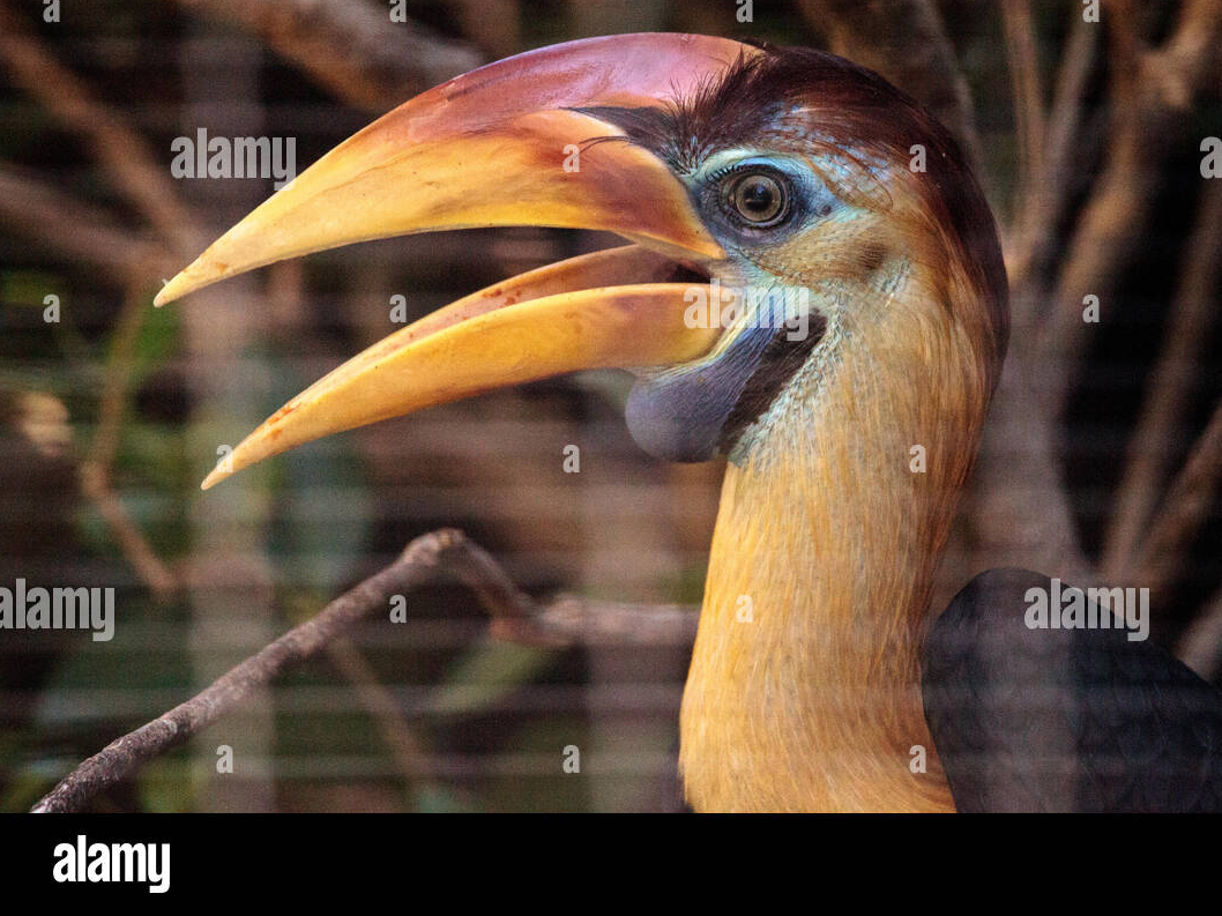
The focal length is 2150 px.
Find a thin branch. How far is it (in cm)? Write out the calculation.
Location: (354, 610)
Opposite edges: (34, 809), (695, 610)
Size in pixels = sqrt((695 - 34)^2 + (809 - 610)^2) = 690 px
Actual size: about 19.2 cm
Depth = focal length * actual size / size in pixels = 2150 * 19.2 / 690 = 59.8 cm
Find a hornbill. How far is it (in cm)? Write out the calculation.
Location: (770, 395)
Opposite edges: (455, 80), (1140, 801)
Size in pixels = sqrt((1140 - 455)^2 + (801 - 80)^2) = 995 px
Actual size: about 25.8 cm
Depth = focal length * actual size / size in pixels = 2150 * 25.8 / 995 = 55.7 cm
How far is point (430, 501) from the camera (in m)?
0.68
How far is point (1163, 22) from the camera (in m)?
0.67
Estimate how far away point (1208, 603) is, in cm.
66.8
